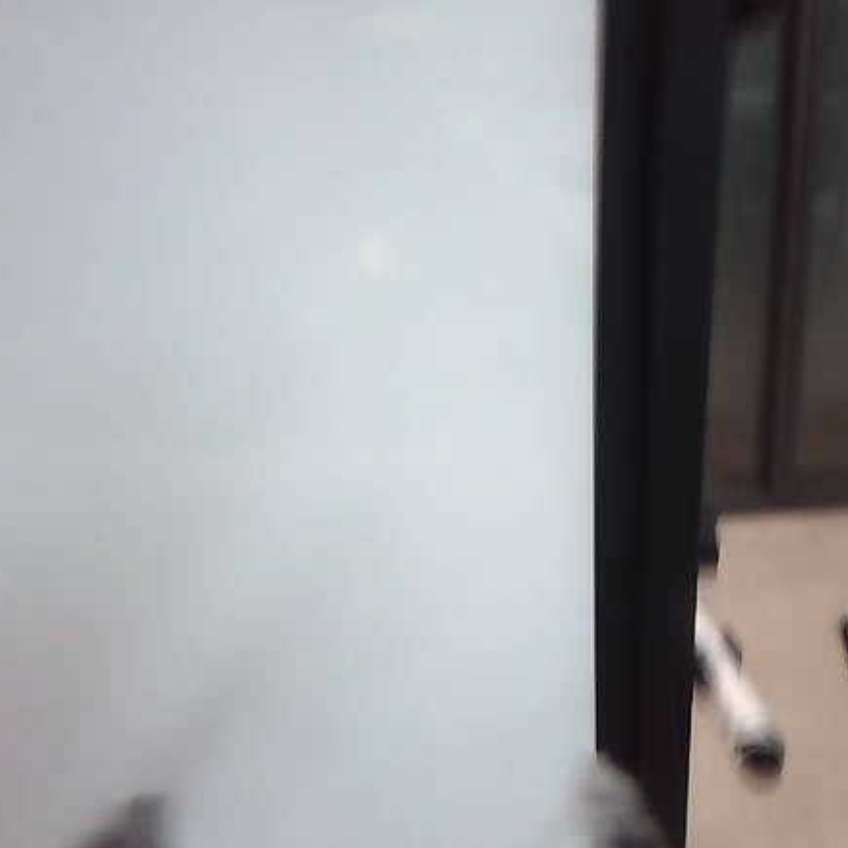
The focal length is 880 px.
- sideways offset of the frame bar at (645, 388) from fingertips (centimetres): right 6.7
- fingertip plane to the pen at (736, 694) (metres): 0.176
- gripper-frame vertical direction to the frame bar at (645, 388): down
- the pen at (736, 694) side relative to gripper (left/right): right
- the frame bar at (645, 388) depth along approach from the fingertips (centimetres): 20.7
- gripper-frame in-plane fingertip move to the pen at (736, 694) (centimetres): right 10.8 / down 16.5
